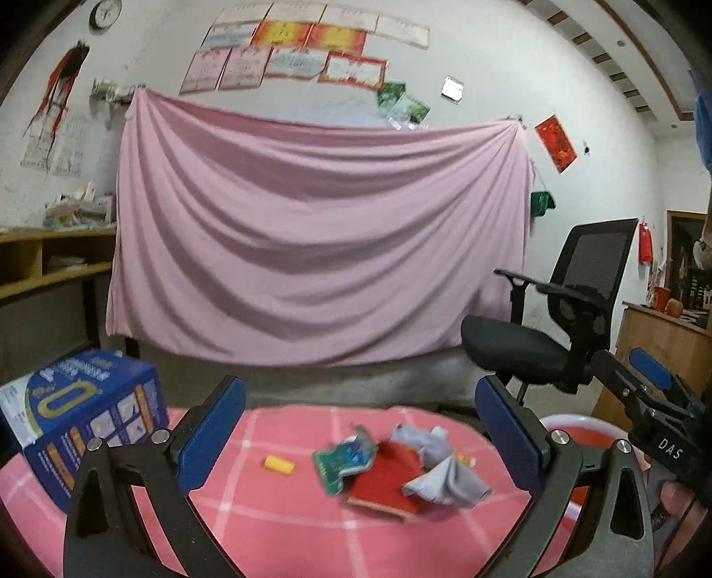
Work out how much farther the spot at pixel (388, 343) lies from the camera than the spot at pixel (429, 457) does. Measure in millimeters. approximately 884 mm
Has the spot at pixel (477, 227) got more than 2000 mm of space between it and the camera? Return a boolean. false
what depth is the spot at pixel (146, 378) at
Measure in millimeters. approximately 205 mm
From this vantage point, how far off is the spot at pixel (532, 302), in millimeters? approximately 1283 mm
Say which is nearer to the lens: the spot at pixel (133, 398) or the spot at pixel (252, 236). the spot at pixel (133, 398)
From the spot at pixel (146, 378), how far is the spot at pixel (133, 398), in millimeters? approximately 27 mm
